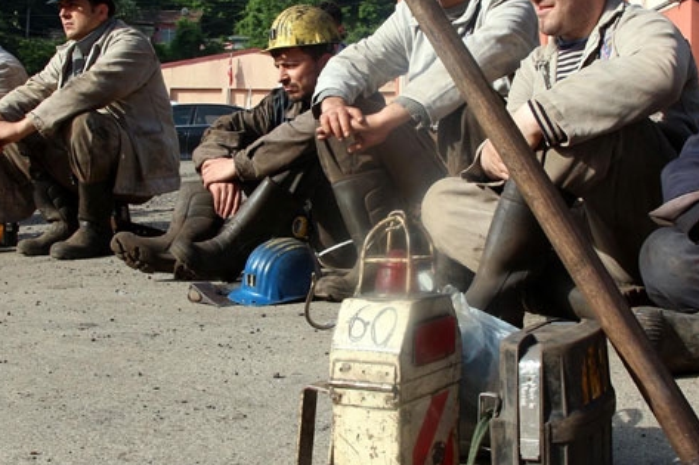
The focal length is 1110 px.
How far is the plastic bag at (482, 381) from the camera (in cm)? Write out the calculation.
Endpoints: (456, 291), (465, 453)
Physical span ≈ 37.1 cm
Span in the image = √((465 - 456)² + (453 - 291)²) = 162 px
Distance from the camera = focal length · physical span / span in the image = 1110 · 37.1 / 162 = 254.2 cm
